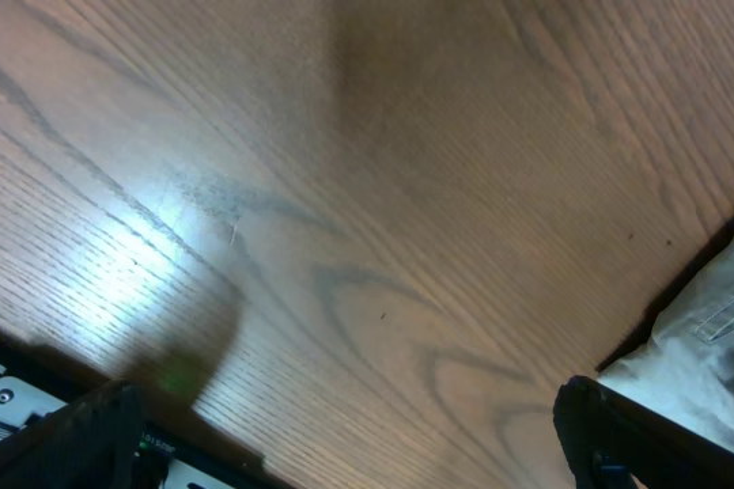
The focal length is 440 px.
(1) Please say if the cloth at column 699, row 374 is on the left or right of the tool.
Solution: Pretty sure it's right.
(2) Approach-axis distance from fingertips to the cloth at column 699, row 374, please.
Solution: 22.0 cm or so.
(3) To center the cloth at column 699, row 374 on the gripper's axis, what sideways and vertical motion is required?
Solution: The gripper should go 30.2 cm to the right and 19.4 cm down.
